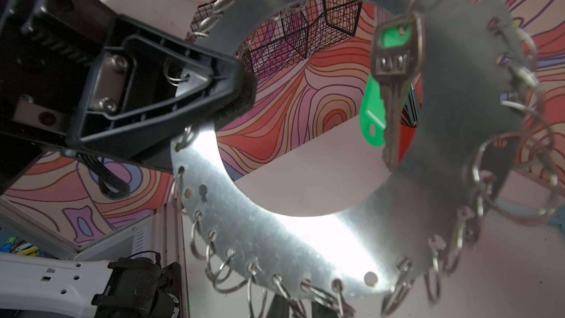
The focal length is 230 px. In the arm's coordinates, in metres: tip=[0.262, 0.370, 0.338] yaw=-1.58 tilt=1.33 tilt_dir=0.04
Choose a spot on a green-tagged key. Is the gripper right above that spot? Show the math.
Green-tagged key: at (394, 70)
Going straight down, the gripper lands at: (294, 295)
Offset right in the picture ≈ 0.052 m
Offset up in the picture ≈ 0.045 m
Picture right, in the arm's axes = (cos(yaw), sin(yaw)) = (cos(-1.58), sin(-1.58)) = (-0.009, -1.000)
Picture up, in the arm's axes = (-sin(yaw), cos(yaw)) = (1.000, -0.009)
Move = offset right × picture right + offset up × picture up = 0.052 × (-0.009, -1.000) + 0.045 × (1.000, -0.009) = (0.045, -0.052) m
New position = tip + move = (0.262, 0.370) + (0.045, -0.052) = (0.307, 0.318) m
Distance to move = √(0.045² + (-0.052)²) = 0.069 m
Lined up (within 0.02 m)? 0.069 ≥ 0.02, so no
